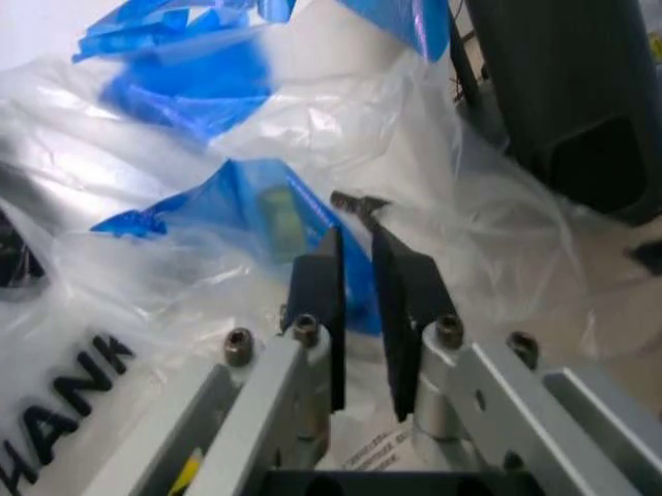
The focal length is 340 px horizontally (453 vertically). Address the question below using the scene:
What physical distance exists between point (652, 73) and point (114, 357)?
0.774 metres

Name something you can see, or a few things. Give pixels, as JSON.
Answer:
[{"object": "garbage bag", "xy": [259, 213]}]

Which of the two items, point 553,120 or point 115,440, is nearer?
point 115,440

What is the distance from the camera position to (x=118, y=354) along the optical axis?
0.816 feet

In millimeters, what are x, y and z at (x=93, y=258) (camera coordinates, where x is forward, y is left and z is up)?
(242, 171, -5)

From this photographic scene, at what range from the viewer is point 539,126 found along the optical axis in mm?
589

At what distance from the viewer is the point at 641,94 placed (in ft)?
1.703

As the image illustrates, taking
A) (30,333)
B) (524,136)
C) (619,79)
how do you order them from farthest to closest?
(524,136)
(619,79)
(30,333)

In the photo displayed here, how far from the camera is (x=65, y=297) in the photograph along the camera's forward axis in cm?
23.9

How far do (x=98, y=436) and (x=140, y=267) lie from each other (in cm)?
9.5

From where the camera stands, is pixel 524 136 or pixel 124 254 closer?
pixel 124 254

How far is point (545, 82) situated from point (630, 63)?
112 millimetres

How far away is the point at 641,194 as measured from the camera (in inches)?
21.74

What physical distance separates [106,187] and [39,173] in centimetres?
4.1

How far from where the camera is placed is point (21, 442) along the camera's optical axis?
0.699ft

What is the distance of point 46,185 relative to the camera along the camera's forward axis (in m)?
0.227

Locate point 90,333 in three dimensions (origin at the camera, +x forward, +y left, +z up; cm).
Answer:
(24.4, 17.4, -4.6)

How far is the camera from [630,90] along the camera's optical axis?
0.518 metres
